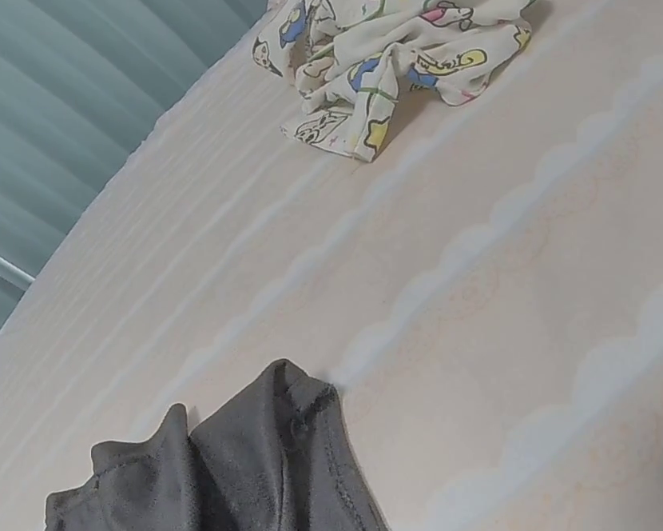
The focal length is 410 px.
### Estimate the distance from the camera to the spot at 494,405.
4.9 inches

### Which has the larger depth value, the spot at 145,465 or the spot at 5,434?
The spot at 5,434

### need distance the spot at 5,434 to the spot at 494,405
23.7 inches

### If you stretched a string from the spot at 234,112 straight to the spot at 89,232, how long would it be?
18.4 inches

